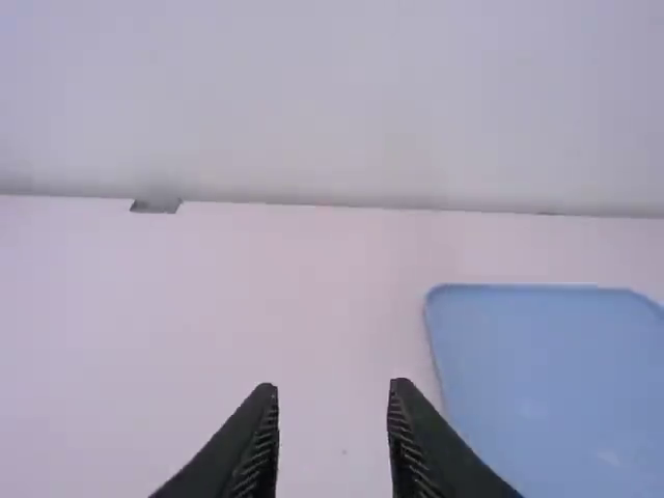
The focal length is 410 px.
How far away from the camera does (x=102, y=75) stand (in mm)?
497

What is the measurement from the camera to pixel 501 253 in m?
0.53

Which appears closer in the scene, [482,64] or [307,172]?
[482,64]

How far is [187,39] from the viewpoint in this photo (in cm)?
47.1

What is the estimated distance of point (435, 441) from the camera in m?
0.07

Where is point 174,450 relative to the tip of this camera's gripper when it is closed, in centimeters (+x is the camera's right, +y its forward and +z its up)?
(-12.8, 22.9, -12.3)

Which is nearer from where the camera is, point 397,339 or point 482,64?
point 397,339

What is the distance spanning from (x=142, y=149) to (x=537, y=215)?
57.6 cm

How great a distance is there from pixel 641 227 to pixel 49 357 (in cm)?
75.9

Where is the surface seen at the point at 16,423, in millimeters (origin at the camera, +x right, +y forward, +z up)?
(-264, 335, -141)

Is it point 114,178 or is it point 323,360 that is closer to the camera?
point 323,360

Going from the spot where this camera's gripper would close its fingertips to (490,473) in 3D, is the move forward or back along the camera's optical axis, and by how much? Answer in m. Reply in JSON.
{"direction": "back", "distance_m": 0.038}

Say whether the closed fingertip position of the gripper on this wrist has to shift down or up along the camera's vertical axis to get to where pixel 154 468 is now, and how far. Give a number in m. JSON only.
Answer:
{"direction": "down", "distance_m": 0.132}

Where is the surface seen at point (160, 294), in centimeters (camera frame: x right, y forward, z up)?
(-19.2, 44.9, -4.5)

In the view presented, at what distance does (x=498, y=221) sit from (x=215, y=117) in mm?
416

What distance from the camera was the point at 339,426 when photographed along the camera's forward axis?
1.132 feet

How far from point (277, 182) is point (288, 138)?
70mm

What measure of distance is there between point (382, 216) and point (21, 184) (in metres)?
0.54

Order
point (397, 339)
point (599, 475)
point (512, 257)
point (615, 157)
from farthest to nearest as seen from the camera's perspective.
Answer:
point (615, 157) → point (512, 257) → point (397, 339) → point (599, 475)

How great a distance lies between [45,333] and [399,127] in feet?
1.54

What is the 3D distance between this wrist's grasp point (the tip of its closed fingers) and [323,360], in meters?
0.31

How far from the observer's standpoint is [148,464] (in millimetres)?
315

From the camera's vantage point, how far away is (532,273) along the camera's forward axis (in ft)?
1.64

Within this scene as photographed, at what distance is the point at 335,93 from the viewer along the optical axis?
51.1 cm

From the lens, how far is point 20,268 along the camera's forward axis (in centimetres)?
46.8

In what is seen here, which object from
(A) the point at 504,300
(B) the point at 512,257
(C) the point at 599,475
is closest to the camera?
(C) the point at 599,475

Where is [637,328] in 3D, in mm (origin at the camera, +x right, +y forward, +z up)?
(329, 435, -81)
